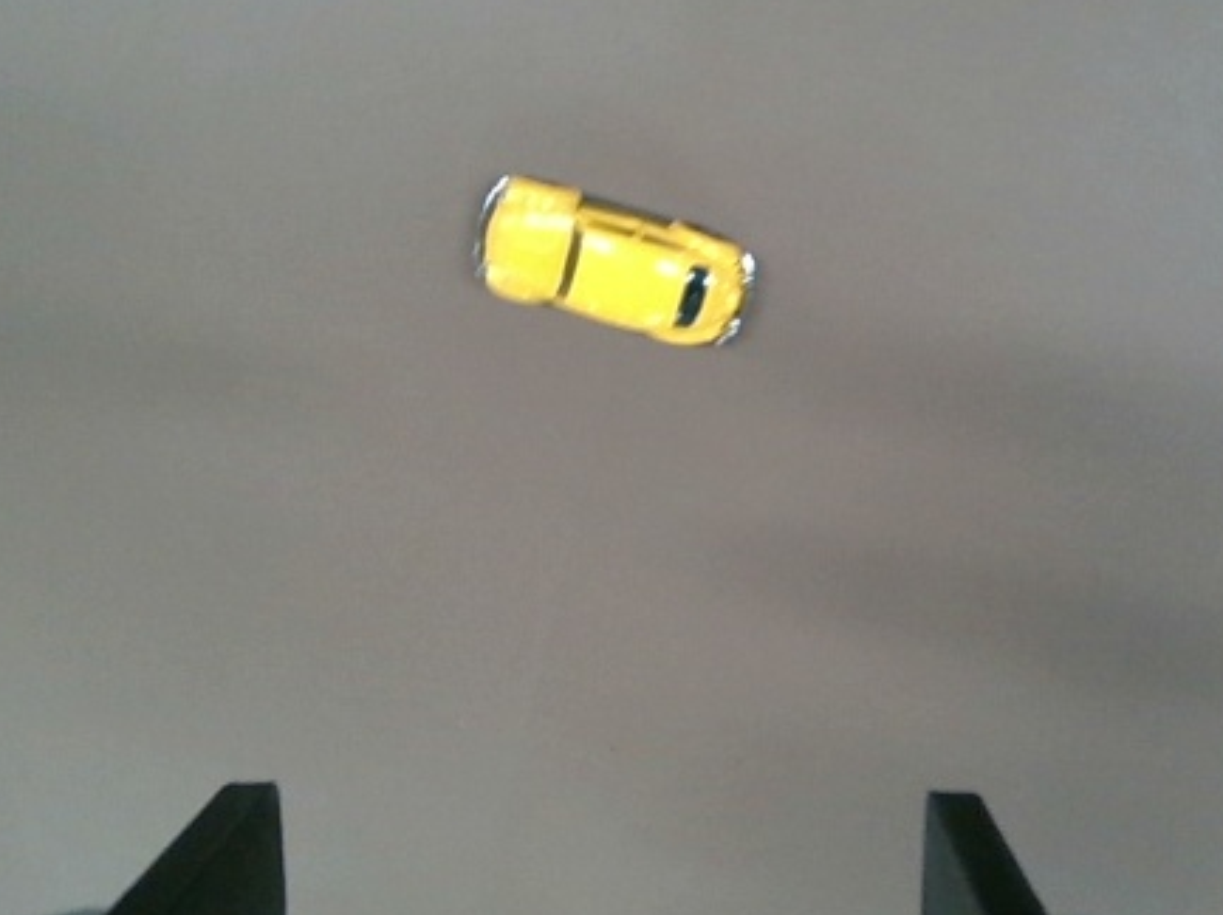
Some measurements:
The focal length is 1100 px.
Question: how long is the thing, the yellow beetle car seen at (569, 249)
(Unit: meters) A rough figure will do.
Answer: 0.11 meters

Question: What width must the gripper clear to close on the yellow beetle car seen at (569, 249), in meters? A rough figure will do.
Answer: 0.05 meters

